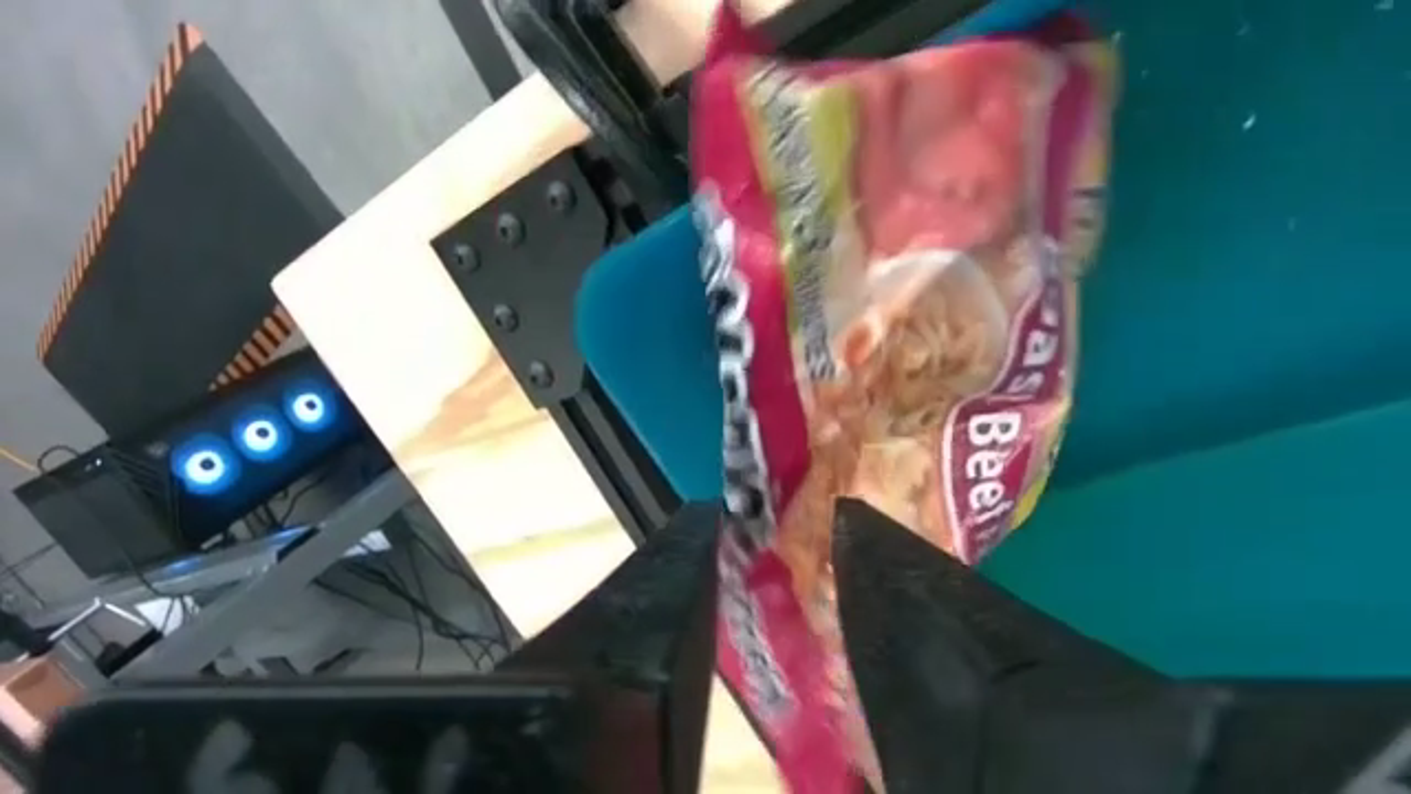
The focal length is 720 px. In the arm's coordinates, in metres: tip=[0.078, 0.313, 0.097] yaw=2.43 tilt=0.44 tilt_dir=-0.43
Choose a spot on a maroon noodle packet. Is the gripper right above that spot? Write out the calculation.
Maroon noodle packet: pixel (882, 329)
Spot straight below the gripper: (778, 525)
Gap right in the image ≈ 0.009 m
Gap up in the image ≈ 0.028 m
Image right, in the arm's axes = (cos(yaw), sin(yaw)) = (cos(2.43), sin(2.43)) = (-0.757, 0.653)
Image up, in the arm's axes = (-sin(yaw), cos(yaw)) = (-0.653, -0.757)
Move = gap right × image right + gap up × image up = 0.009 × (-0.757, 0.653) + 0.028 × (-0.653, -0.757) = (-0.025, -0.015) m
Target = tip + move = (0.078, 0.313) + (-0.025, -0.015) = (0.053, 0.298) m
Distance to move = √((-0.025)² + (-0.015)²) = 0.029 m
Lined up (within 0.02 m)? 0.029 ≥ 0.02, so no
